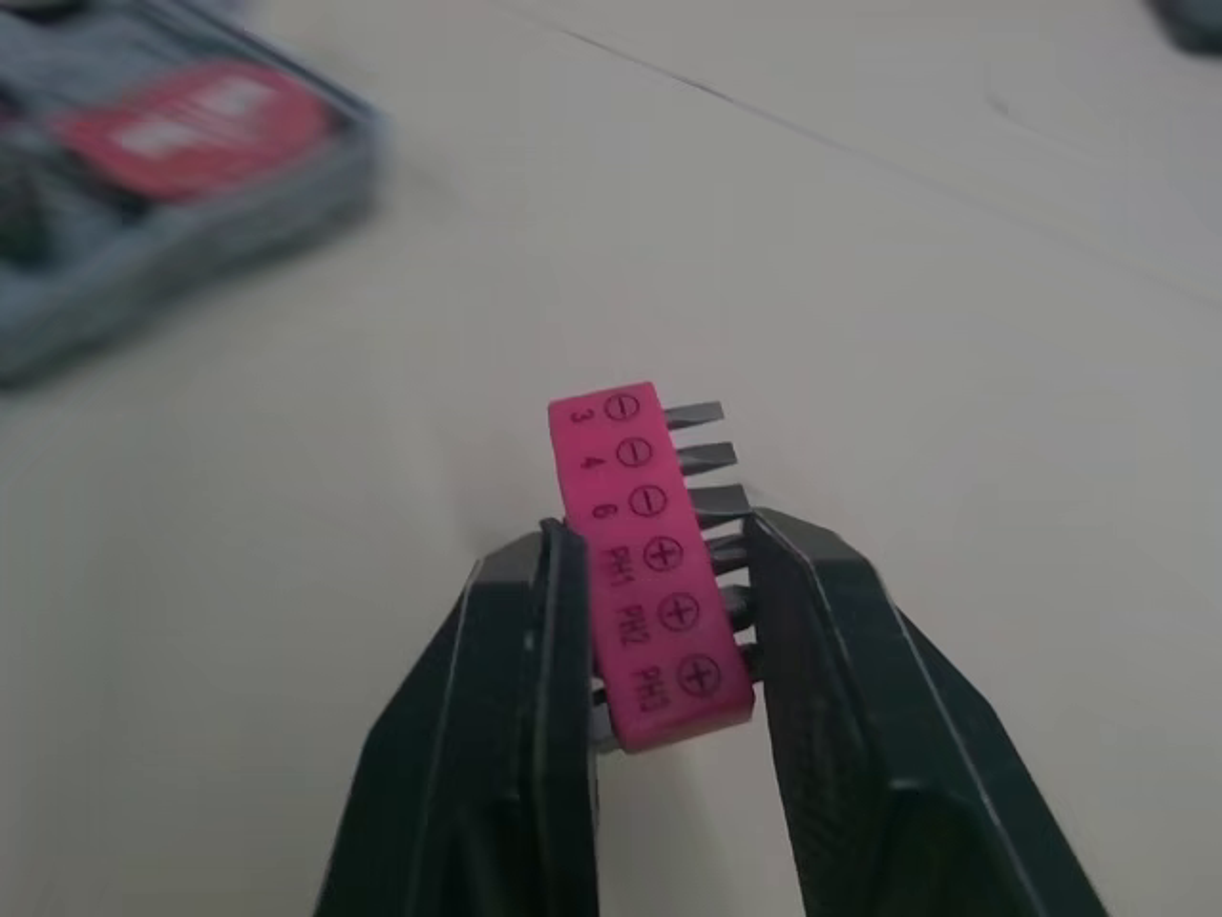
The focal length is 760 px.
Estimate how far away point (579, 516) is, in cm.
9.7
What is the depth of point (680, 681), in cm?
8.6
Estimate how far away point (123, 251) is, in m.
0.169
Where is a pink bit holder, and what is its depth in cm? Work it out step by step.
Location: (640, 574)
Edge pixels: (601, 391), (690, 737)
Size in the image = sqrt((690 - 601)^2 + (737 - 391)^2) = 357 px
Real size ≈ 4.7 cm
Distance = focal length * real size / size in the image = 760 * 4.7 / 357 = 10.0 cm
